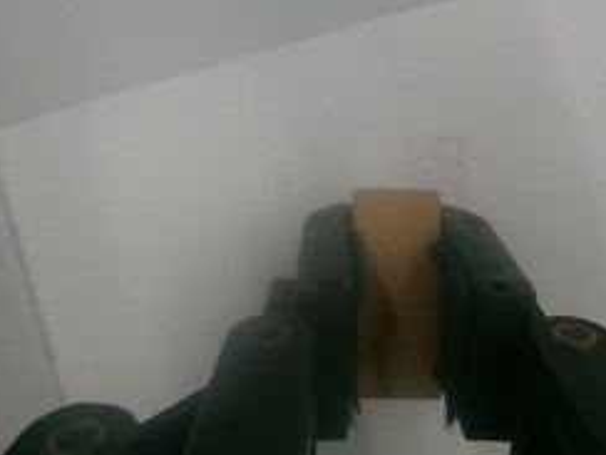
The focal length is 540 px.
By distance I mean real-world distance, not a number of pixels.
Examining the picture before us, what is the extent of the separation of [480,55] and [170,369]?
0.096 m

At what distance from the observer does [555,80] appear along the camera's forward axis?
120mm

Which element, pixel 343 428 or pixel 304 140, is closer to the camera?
pixel 343 428

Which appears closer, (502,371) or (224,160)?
(502,371)

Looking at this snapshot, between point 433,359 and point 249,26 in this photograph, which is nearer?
point 433,359

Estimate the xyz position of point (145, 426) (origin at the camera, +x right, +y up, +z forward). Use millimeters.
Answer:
(-19, -24, 66)

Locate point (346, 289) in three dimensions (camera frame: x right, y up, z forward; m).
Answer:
(0.006, -0.009, 0.075)

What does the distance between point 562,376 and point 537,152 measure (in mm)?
69

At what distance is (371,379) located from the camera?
0.089m

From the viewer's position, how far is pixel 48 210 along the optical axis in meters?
0.114

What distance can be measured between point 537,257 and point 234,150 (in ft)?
0.228

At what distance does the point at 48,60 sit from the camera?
11.8cm

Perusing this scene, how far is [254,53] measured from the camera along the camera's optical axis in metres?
0.119

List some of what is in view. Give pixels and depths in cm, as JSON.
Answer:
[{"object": "stamp", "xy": [396, 292], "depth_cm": 9.0}]

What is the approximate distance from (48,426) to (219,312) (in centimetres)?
5.1

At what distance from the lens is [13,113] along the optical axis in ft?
0.383

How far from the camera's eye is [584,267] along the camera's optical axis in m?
0.114

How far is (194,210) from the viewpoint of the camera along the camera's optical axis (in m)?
0.115
